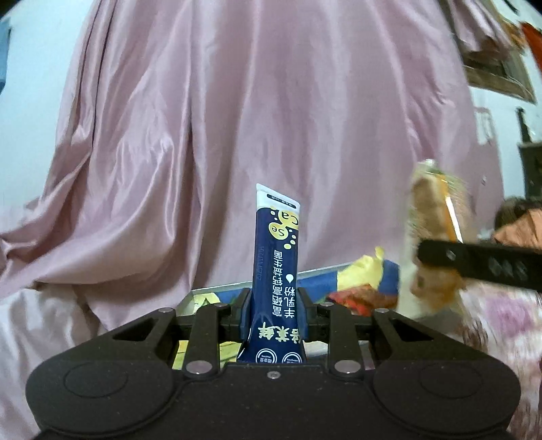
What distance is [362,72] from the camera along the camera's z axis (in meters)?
0.443

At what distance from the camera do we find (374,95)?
0.466m

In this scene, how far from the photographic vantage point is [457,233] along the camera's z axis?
0.146 meters

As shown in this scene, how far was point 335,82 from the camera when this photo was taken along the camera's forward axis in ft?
1.470

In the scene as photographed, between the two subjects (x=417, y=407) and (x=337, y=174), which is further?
(x=337, y=174)

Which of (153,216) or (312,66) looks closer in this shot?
(153,216)

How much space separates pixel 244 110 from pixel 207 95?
0.144 metres

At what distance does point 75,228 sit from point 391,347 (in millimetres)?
543

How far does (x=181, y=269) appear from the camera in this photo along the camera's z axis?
440mm

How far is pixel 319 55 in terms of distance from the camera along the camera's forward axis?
0.438 metres

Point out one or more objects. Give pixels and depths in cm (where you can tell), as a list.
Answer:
- dark blue stick sachet (276,264)
- white box (217,289): 44.1 cm
- pink satin curtain (237,118): 52.2 cm

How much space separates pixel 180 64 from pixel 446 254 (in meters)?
0.569

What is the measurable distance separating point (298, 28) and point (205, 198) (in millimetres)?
449

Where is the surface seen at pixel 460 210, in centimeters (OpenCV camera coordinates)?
(13.9, -1.8, 15.1)

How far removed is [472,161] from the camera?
497 millimetres

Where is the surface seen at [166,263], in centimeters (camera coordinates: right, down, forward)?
(-18.7, 5.3, 41.2)

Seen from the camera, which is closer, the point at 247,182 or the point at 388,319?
the point at 388,319

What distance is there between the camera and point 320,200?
507 millimetres
